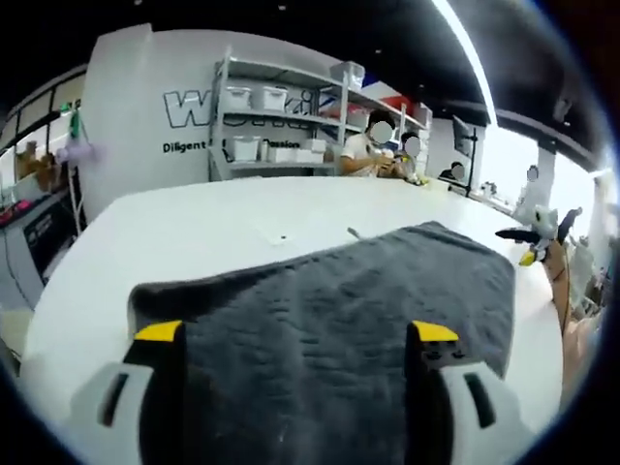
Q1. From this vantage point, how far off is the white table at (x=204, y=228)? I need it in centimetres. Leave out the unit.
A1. 37.7

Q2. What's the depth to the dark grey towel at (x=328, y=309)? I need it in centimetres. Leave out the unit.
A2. 20.3

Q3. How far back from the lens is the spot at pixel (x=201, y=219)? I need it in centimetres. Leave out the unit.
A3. 41.6

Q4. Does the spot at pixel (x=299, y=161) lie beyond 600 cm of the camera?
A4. no

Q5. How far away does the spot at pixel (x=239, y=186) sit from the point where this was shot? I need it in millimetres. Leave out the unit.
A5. 720

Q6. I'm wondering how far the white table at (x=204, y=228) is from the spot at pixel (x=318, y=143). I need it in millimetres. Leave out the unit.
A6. 2240

